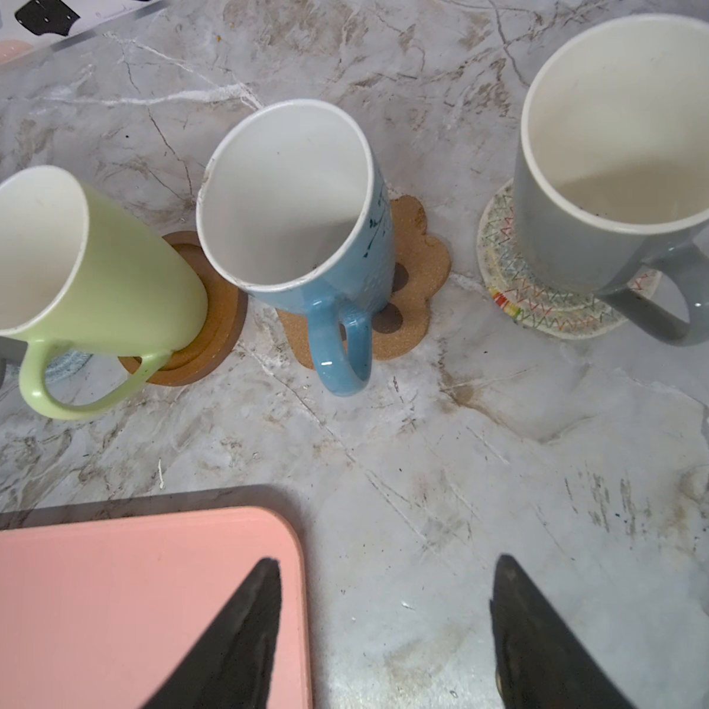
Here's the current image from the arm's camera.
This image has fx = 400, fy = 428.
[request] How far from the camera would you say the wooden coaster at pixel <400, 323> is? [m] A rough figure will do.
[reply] Approx. 0.25 m
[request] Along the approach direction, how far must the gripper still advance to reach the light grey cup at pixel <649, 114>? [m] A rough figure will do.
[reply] Approx. 0.14 m
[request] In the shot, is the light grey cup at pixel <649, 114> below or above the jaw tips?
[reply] Above
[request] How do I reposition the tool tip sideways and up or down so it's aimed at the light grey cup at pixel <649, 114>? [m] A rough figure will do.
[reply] Right by 0.12 m / up by 0.10 m
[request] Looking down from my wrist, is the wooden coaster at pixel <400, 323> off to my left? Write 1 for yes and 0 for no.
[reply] 0
